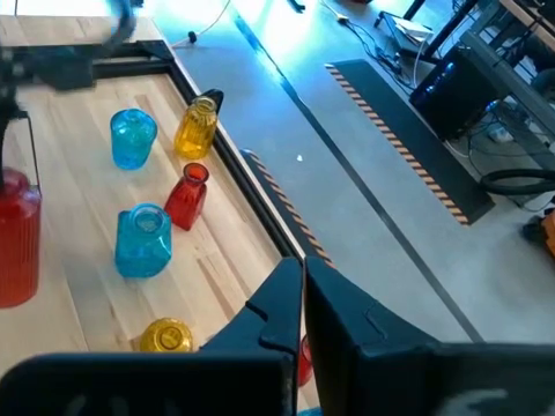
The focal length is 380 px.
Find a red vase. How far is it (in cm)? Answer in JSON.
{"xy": [185, 201], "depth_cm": 55.5}
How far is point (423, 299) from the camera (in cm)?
187.8
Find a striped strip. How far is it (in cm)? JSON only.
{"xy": [365, 108], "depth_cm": 263.9}
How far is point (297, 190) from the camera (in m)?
1.954
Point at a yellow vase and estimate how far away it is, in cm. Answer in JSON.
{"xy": [195, 132], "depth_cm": 63.7}
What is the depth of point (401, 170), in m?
2.395
